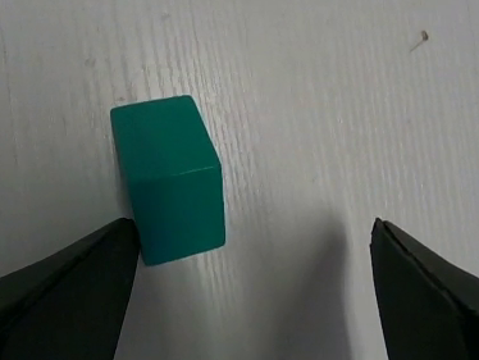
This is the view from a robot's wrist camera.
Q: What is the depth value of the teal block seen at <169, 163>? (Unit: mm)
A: ~136 millimetres
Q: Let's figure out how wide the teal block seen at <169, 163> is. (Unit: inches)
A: ~1.0 inches
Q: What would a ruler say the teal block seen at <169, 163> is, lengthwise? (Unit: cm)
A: ~4.8 centimetres
